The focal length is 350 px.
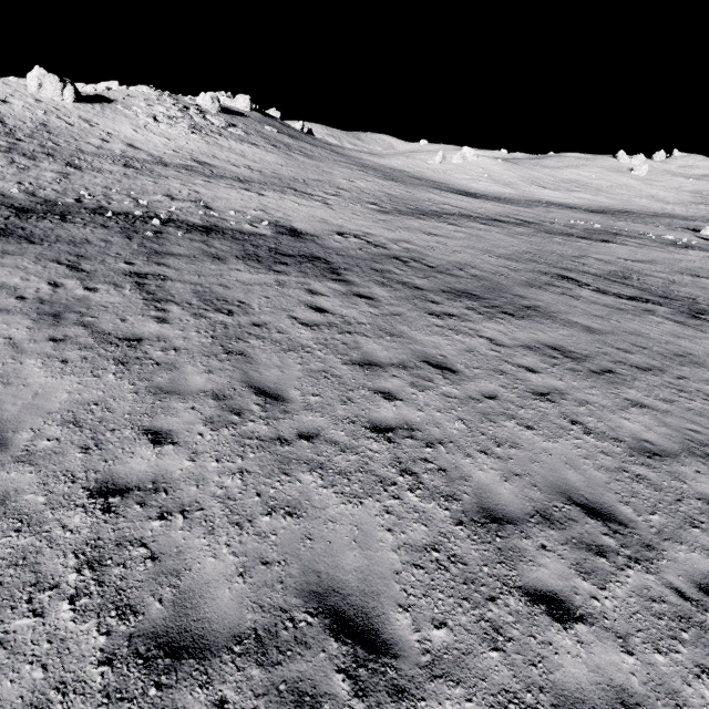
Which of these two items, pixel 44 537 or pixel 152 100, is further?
pixel 152 100

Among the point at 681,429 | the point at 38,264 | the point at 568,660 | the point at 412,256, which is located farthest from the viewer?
the point at 412,256

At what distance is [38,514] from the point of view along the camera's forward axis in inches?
169

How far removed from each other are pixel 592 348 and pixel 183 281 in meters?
12.4

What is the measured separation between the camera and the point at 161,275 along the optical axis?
11.0m

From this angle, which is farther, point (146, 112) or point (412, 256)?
point (146, 112)

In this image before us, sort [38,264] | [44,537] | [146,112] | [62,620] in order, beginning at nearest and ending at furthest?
1. [62,620]
2. [44,537]
3. [38,264]
4. [146,112]

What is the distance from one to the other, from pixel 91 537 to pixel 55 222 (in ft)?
49.5

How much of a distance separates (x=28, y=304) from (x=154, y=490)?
22.8 feet

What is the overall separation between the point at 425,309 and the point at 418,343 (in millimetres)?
2457

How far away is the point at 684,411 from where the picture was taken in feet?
26.9

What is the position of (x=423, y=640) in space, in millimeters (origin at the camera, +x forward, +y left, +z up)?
(3709, -724, -2996)

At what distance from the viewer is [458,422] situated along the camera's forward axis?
268 inches

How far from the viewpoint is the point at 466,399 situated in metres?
7.50

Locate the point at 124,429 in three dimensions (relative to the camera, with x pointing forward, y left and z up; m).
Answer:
(5.61, 3.64, -1.18)

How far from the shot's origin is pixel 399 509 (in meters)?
5.02

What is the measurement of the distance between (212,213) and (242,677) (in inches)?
776

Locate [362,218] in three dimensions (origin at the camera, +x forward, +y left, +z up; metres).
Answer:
(22.97, -0.54, 8.79)

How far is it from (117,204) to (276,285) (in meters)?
12.4

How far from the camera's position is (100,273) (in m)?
10.5

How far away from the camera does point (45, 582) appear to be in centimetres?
372

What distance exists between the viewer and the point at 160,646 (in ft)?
11.1
